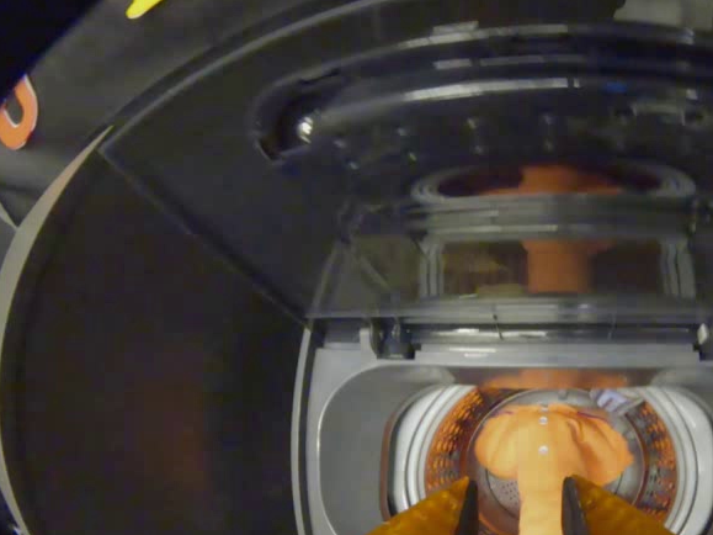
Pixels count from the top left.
Need depth of point (214, 223) from the camera. Use a full sentence.
The camera sees point (214, 223) at a depth of 8.1 in.
Which one is closer up, the top-loading washing machine at (346, 434) or point (581, 487)? Use a full sentence.
Of the top-loading washing machine at (346, 434) and point (581, 487), nearest the camera position is point (581, 487).
Work out how far point (548, 255) is from the camera's viewpoint. Use a full sentence.
From the viewpoint of this photo, point (548, 255) is 6.1 in away.
I want to know how far point (317, 297) is from the camera. Use a full sentence.
In this image, the depth of point (317, 297) is roughly 10.0 in.
Depth reading at point (515, 348)? Use a full sentence.
From the lens, point (515, 348) is about 8.9 in away.
What depth would a depth sensor at the camera report for point (496, 311)? Use a full sentence.
The estimated depth of point (496, 311) from the camera is 8.6 in.
Checking: how far is the top-loading washing machine at (346, 434) from point (548, 255)? Use a full sentence.
The distance of the top-loading washing machine at (346, 434) from point (548, 255) is about 8.5 in.
